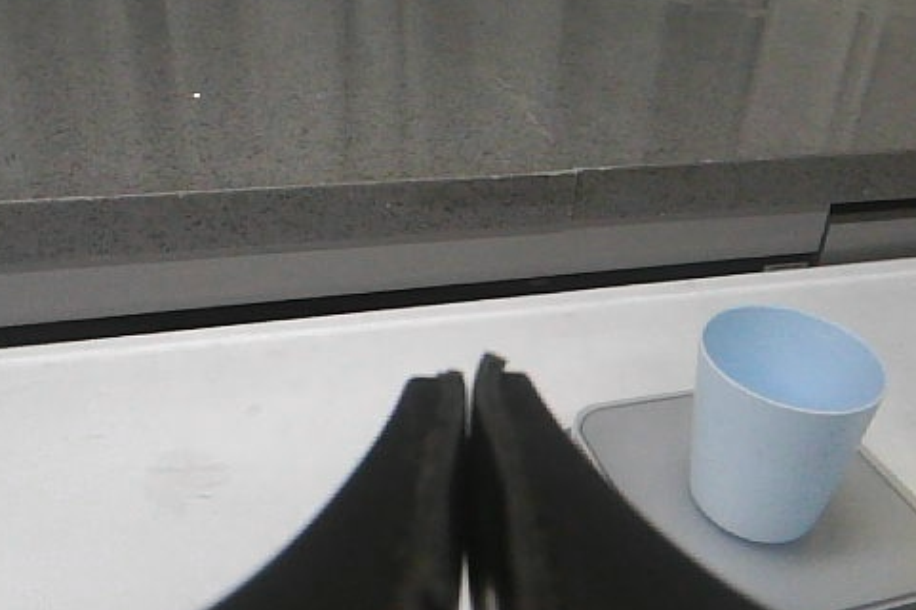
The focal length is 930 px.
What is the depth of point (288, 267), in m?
0.577
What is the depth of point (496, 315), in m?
0.614
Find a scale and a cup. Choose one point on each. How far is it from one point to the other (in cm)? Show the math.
Scale: pixel (876, 580), depth: about 39.1 cm
Cup: pixel (796, 450), depth: about 36.4 cm
Difference across the image: about 7.4 cm
Depth difference = 39.1 - 36.4 = 2.7 cm
Distance = sqrt(difference across the image^2 + depth difference^2) = sqrt(7.4^2 + 2.7^2) = 7.9 cm
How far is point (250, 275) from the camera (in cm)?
57.3
